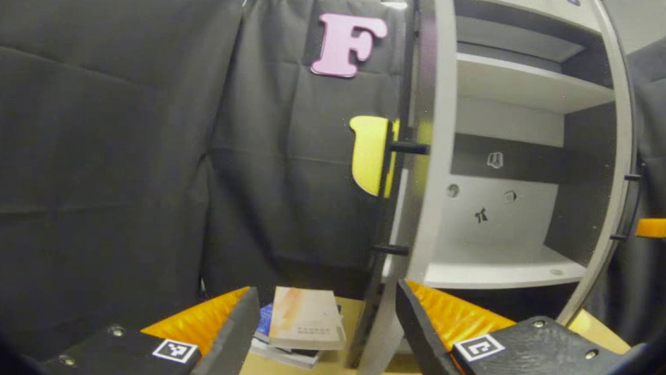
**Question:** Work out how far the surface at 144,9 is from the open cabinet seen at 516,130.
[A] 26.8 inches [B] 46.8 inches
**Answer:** B

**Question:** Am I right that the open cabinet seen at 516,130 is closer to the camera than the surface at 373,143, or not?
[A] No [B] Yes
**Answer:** B

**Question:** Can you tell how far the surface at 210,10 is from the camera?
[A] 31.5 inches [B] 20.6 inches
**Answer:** A

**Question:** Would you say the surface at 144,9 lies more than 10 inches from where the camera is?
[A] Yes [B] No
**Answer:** A

